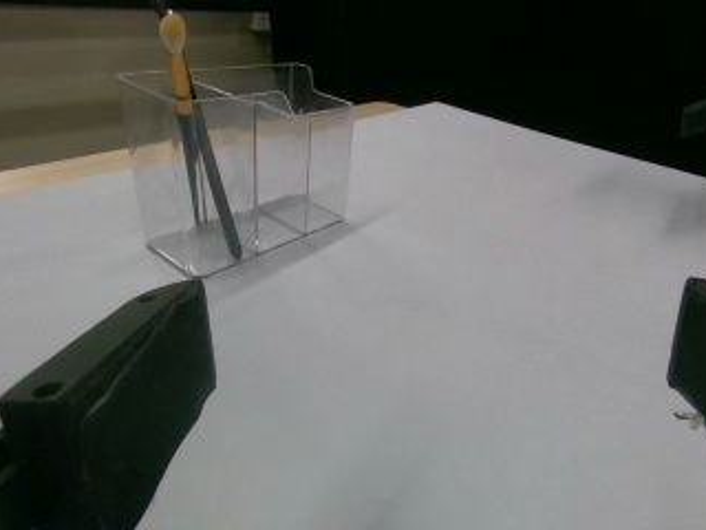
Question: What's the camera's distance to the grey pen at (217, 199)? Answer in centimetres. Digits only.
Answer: 26

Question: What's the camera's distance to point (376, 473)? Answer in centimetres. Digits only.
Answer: 18

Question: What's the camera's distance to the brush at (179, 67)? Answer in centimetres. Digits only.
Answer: 21

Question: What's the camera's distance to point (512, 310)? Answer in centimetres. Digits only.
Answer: 28

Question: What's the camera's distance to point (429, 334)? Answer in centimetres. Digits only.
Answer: 26

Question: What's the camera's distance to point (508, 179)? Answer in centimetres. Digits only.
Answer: 46

